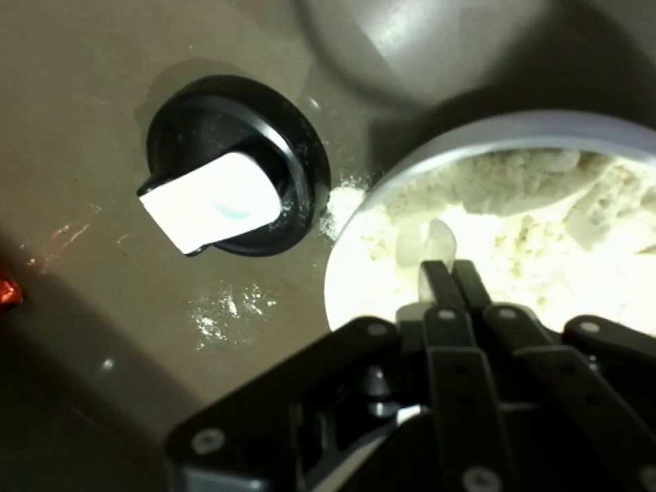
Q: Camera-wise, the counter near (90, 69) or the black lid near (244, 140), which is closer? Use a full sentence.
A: Comparing the counter near (90, 69) and the black lid near (244, 140), the smaller distance from the camera belongs to the black lid.
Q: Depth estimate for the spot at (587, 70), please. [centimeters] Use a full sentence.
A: The estimated depth of the spot at (587, 70) from the camera is 18.4 cm.
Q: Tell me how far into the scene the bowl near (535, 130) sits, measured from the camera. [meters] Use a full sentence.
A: The estimated depth of the bowl near (535, 130) from the camera is 0.145 m.
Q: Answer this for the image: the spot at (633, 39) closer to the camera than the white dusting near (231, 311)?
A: Yes
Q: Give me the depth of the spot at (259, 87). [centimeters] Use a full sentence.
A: From where the picture was taken, the spot at (259, 87) is about 23.6 cm away.
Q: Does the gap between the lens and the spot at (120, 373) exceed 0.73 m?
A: No
